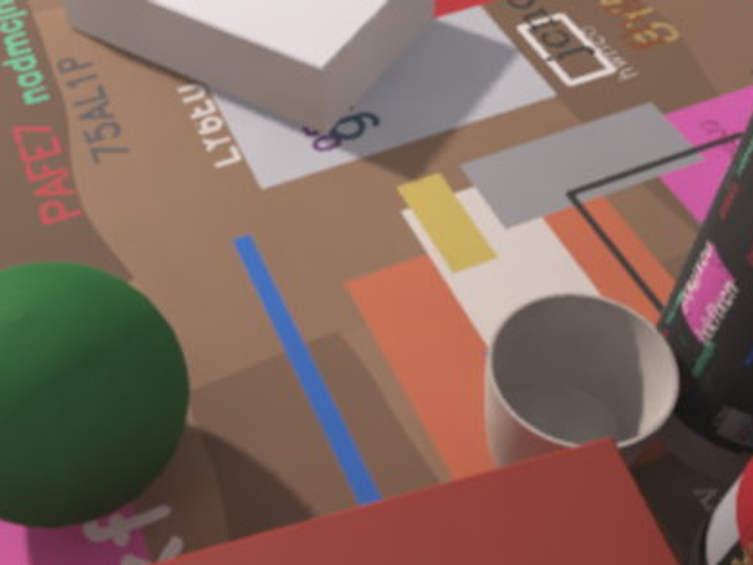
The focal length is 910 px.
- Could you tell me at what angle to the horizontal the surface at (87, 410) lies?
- 49 degrees
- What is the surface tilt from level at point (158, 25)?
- 90 degrees
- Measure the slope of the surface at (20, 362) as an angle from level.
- 23 degrees
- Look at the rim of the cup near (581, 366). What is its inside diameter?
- 4cm
